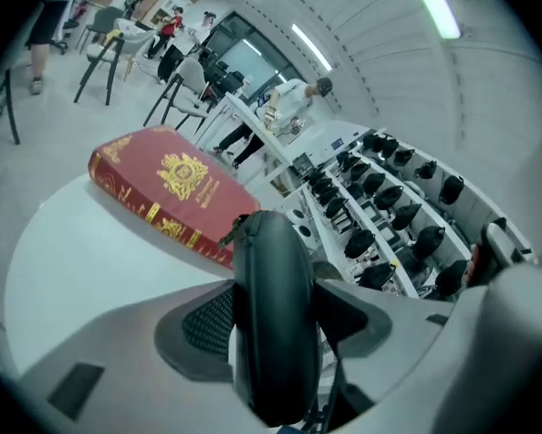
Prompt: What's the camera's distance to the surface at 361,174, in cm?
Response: Approximately 120 cm.

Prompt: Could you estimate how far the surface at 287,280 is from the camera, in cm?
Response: About 9 cm.

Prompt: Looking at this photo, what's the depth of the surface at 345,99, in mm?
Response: 2782 mm.

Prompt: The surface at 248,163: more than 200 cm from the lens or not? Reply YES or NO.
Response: YES

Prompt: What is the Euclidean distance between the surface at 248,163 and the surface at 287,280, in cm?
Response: Roughly 285 cm in a straight line.

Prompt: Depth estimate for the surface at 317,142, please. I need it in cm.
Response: The surface at 317,142 sits about 416 cm away.

